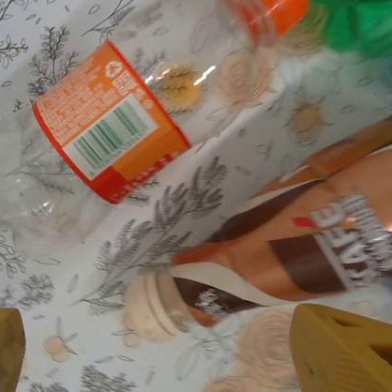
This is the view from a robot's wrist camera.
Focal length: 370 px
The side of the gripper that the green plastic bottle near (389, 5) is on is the right.
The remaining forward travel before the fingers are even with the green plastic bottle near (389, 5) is nine centimetres.
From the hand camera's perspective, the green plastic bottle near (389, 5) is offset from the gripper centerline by seven centimetres up.
